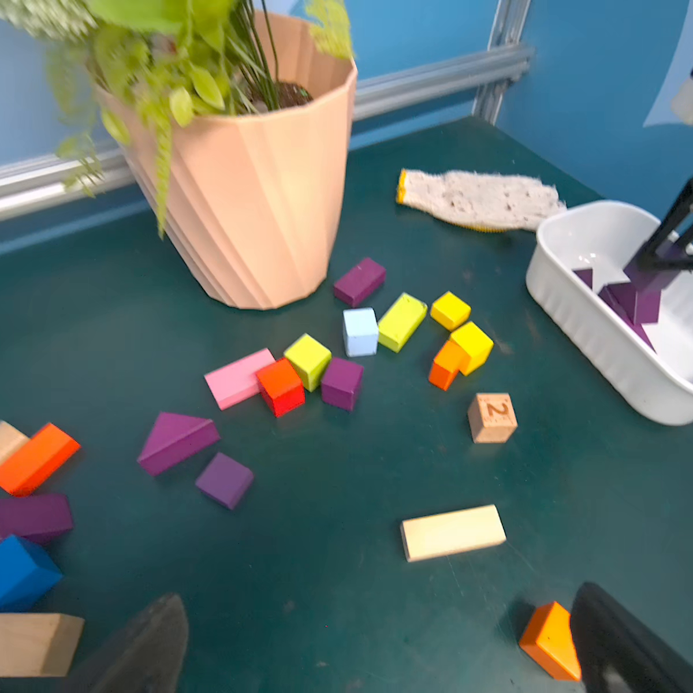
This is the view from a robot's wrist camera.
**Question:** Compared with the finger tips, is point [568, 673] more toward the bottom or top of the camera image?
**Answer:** Point [568, 673] is nearer the bottom of the camera image than the finger tips.

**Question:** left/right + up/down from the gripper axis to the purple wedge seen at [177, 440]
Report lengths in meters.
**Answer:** To line the gripper up with the purple wedge seen at [177, 440] in its own frame, it should move 0.148 m left and 0.083 m down.

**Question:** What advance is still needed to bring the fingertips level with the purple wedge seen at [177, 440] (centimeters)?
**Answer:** 17.7 cm along the approach axis.

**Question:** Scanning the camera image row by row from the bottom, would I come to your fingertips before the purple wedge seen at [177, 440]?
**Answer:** Yes.

